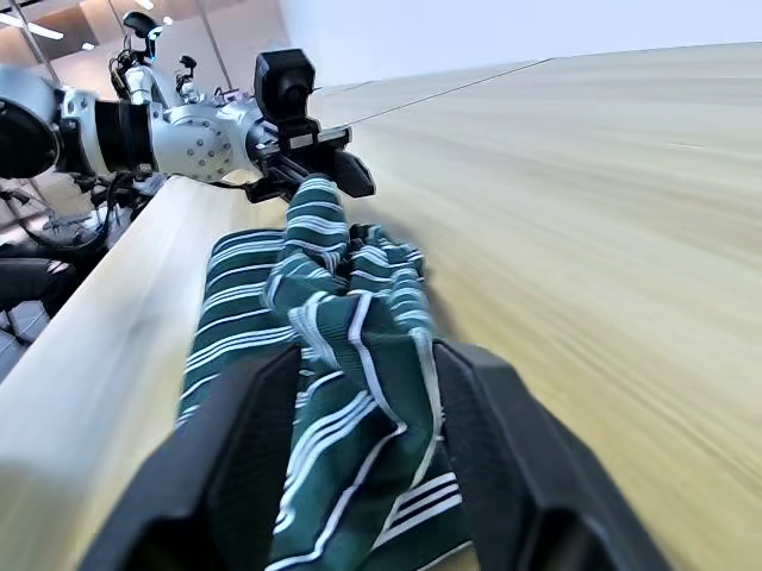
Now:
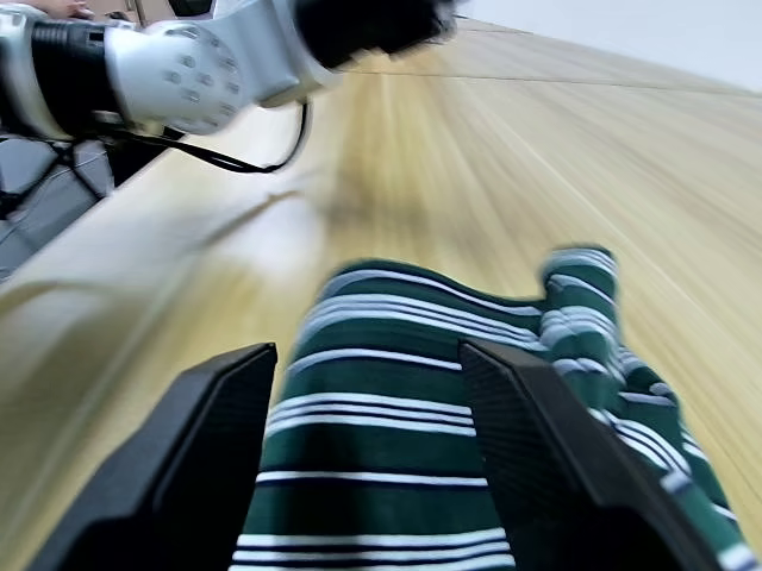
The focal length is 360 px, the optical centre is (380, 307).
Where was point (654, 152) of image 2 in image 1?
[457, 131]
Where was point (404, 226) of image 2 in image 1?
hidden
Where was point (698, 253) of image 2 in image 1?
[477, 178]
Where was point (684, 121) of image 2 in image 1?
[481, 102]
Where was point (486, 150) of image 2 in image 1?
hidden
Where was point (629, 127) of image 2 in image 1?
[442, 122]
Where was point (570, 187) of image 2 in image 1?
[400, 173]
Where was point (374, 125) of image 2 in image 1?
hidden
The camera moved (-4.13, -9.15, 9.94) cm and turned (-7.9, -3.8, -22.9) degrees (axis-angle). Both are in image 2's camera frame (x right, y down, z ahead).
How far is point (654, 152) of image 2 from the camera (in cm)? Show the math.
In image 1: (457, 131)
Lens distortion: small
Without the rotation = (457, 131) rotated by (7.9, 3.8, 22.9) degrees = (568, 116)
Disparity in x = 568 - 654 = -86 px
Pixels from centre = 568 - 380 = 188 px
Depth = (focal length × move right - pixels from centre × move ahead) / disparity = (360 × (-4.13) - 188 × 9.94) / (-86) = (-1486.8 - 1868.72) / (-86) = -3355.52 / (-86) = 39.0 cm
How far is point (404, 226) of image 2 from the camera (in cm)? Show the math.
In image 1: hidden, so can't triangulate
Depth by eye ≈ 27.5 cm
